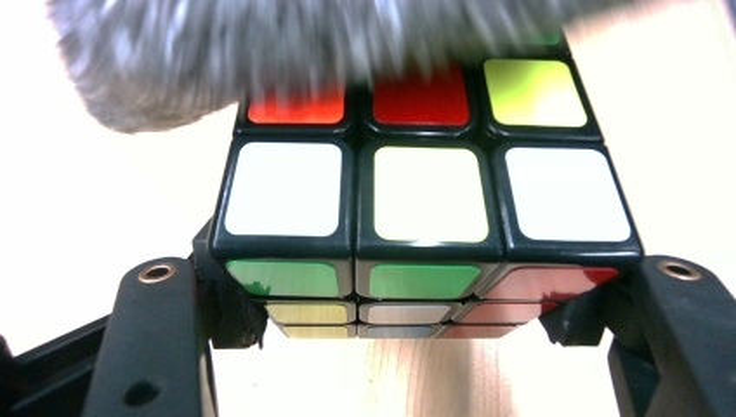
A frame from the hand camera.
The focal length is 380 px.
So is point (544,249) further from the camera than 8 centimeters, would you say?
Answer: No.
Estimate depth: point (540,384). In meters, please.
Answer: Approximately 0.125 meters.
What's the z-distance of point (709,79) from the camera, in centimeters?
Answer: Approximately 16.3 centimeters.
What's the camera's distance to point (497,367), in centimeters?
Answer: Approximately 12.8 centimeters.
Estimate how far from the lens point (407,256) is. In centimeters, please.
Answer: Approximately 6.0 centimeters.
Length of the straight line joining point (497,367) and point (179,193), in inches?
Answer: Approximately 6.0 inches.
